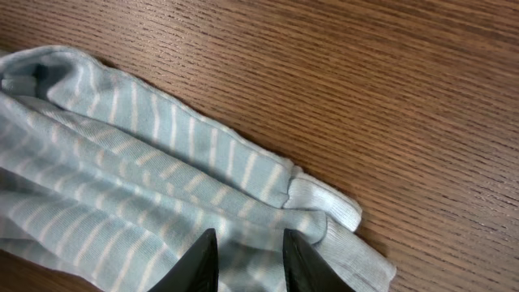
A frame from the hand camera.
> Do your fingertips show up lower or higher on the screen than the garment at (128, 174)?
The fingertips are lower in the photo.
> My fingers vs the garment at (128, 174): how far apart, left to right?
Centering the tool tip on the garment at (128, 174) calls for a sideways translation of 55 mm to the left.
